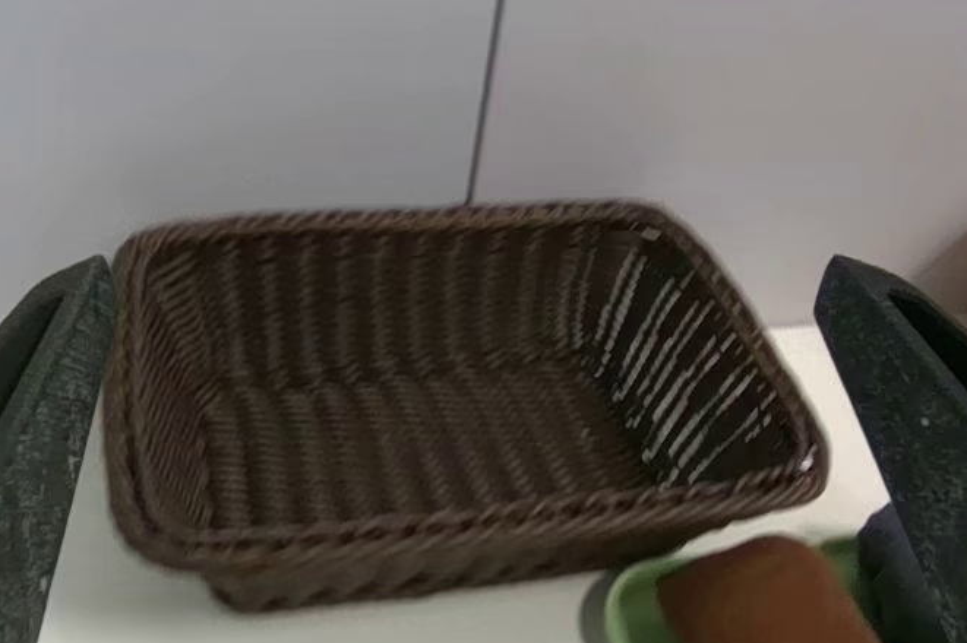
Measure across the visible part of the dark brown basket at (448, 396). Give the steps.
Physical size: about 18.7 cm
Edge pixels: (442, 209), (478, 584)
Size in the image = sqrt((478 - 442)^2 + (584 - 209)^2) = 377 px
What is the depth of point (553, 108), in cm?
47.2
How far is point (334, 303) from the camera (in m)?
0.501
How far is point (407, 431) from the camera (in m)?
0.506
